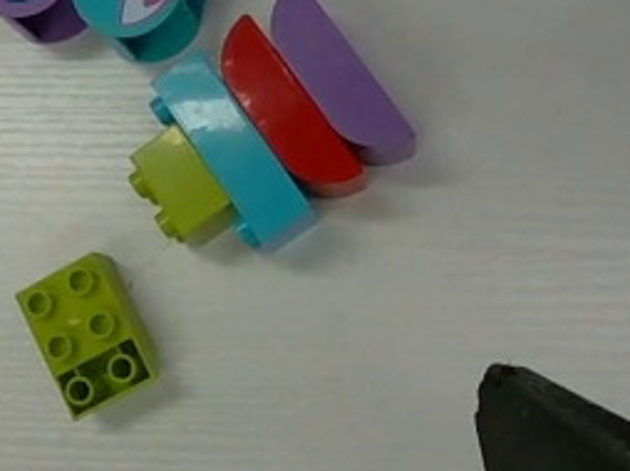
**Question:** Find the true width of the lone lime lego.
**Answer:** 0.03 m.

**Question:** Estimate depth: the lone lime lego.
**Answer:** 0.32 m.

